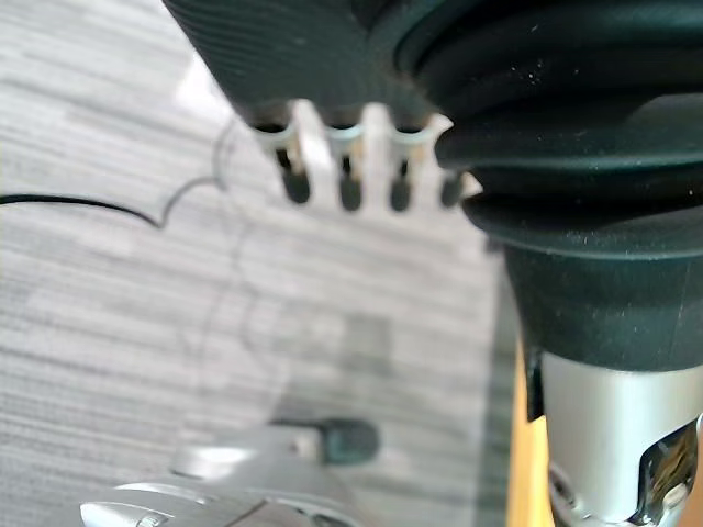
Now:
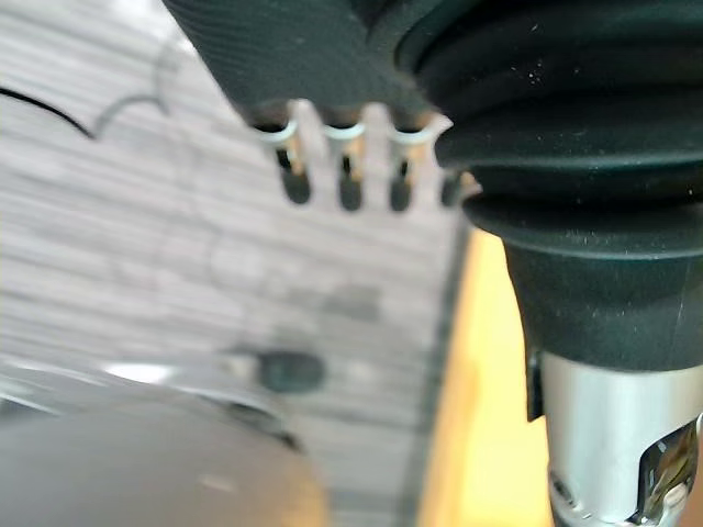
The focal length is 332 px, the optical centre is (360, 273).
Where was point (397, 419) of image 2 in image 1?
[454, 492]
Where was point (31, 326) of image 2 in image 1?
[101, 399]
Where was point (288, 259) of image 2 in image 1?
[338, 323]
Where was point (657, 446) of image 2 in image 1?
on the gripper
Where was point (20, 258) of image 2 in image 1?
[93, 333]
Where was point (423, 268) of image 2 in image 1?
[471, 326]
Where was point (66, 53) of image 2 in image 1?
[137, 140]
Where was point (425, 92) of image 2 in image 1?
on the gripper
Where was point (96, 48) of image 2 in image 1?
[164, 135]
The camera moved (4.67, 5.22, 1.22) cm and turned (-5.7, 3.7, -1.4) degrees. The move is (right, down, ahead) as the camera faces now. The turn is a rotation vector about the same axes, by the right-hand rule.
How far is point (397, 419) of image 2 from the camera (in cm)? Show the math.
Same point in image 1: (454, 492)
Lens distortion: small
Corrected for the turn = (454, 492) rotated by (5.7, -3.7, 1.4) degrees = (422, 446)
Shift in y = 446 - 419 = 27 px
Pixels from centre = 446 - 273 = 173 px
Depth = (focal length * move down - pixels from centre * move ahead) / shift = (332 * 5.22 - 173 * 1.22) / 27 = (1733.04 - 211.06) / 27 = 1521.98 / 27 = 56.4 cm
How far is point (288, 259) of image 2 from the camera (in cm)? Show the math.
Same point in image 1: (338, 323)
Lens distortion: small
Corrected for the turn = (338, 323) rotated by (5.7, -3.7, 1.4) degrees = (316, 289)
Shift in y = 289 - 259 = 30 px
Pixels from centre = 289 - 273 = 16 px
Depth = (focal length * move down - pixels from centre * move ahead) / shift = (332 * 5.22 - 16 * 1.22) / 30 = (1733.04 - 19.52) / 30 = 1713.52 / 30 = 57.1 cm
